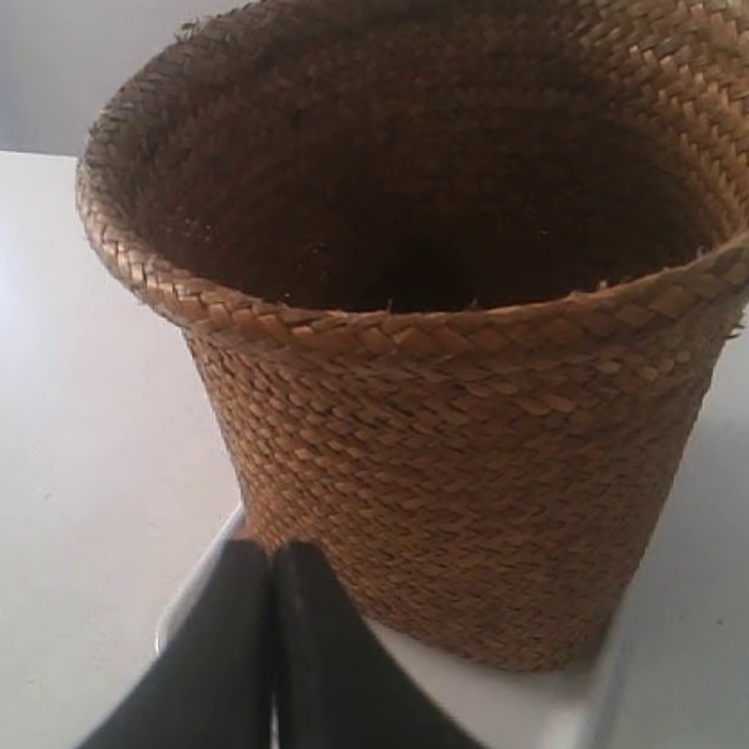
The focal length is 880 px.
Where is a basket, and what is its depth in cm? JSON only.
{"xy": [458, 326], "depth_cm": 21.5}
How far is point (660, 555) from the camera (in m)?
0.427
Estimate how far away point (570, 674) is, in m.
0.386
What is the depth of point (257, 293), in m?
0.442
